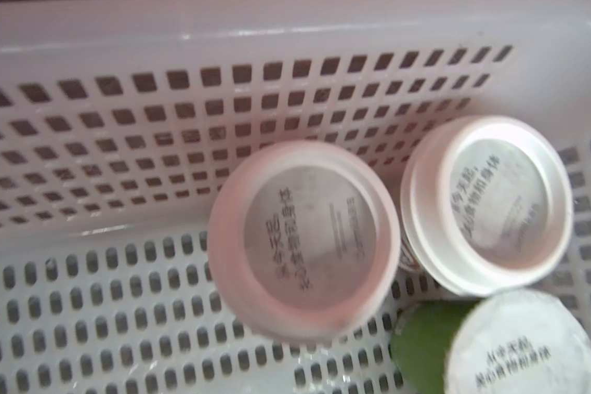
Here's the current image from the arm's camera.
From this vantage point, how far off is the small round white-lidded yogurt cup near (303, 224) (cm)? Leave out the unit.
13.3
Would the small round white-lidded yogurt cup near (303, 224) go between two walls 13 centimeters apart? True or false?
true
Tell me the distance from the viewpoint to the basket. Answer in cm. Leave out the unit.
12.1
